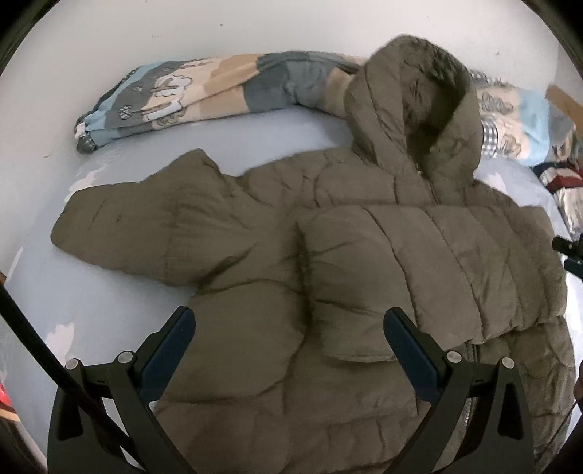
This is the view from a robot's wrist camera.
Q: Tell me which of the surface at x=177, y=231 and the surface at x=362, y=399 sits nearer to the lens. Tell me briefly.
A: Pretty sure it's the surface at x=362, y=399.
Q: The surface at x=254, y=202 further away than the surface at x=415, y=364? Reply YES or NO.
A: YES
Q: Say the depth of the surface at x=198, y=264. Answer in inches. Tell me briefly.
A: I'd estimate 6.9 inches.
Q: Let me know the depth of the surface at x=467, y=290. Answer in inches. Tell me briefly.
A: It's 5.6 inches away.
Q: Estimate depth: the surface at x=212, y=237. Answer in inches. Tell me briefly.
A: It's 7.3 inches away.
